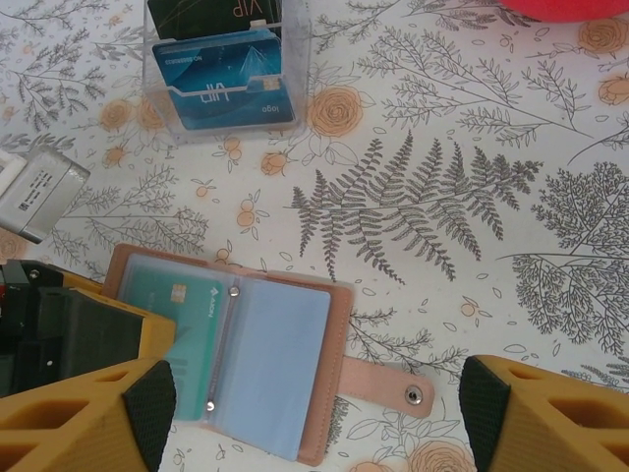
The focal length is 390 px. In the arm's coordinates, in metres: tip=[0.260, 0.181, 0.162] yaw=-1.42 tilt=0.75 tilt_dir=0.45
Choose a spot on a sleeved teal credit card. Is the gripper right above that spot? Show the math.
Sleeved teal credit card: at (182, 320)
Where the gripper would land: (382, 350)
Error right in the image ~ -0.126 m
Error up in the image ~ 0.018 m
Image right, in the arm's axes = (cos(yaw), sin(yaw)) = (cos(-1.42), sin(-1.42)) = (0.150, -0.989)
Image up, in the arm's axes = (-sin(yaw), cos(yaw)) = (0.989, 0.150)
Move = error right * image right + error up * image up = -0.126 * (0.150, -0.989) + 0.018 * (0.989, 0.150) = (-0.001, 0.127) m
Target = tip + move = (0.260, 0.181) + (-0.001, 0.127) = (0.259, 0.308) m
Distance to move = sqrt((-0.001)**2 + 0.127**2) = 0.127 m
Lined up (within 0.02 m)? 0.127 >= 0.02, so no
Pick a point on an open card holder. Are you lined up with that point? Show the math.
Open card holder: at (285, 343)
Where the gripper would land: (382, 350)
Error right in the image ~ -0.059 m
Error up in the image ~ 0.004 m
Image right, in the arm's axes = (cos(yaw), sin(yaw)) = (cos(-1.42), sin(-1.42)) = (0.150, -0.989)
Image up, in the arm's axes = (-sin(yaw), cos(yaw)) = (0.989, 0.150)
Move = error right * image right + error up * image up = -0.059 * (0.150, -0.989) + 0.004 * (0.989, 0.150) = (-0.005, 0.059) m
Target = tip + move = (0.260, 0.181) + (-0.005, 0.059) = (0.255, 0.240) m
Distance to move = sqrt((-0.005)**2 + 0.059**2) = 0.059 m
Lined up (within 0.02 m)? 0.059 >= 0.02, so no
